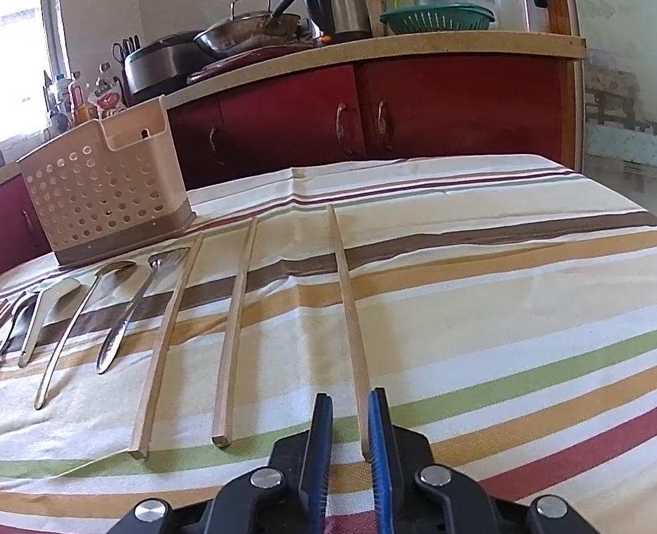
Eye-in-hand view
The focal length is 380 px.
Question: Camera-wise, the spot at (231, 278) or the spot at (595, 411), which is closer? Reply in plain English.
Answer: The spot at (595, 411) is closer to the camera.

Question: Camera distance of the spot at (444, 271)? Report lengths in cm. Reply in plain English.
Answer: Looks like 21.6 centimeters.

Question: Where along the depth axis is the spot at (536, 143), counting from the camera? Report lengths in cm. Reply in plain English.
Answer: About 58.2 centimeters.

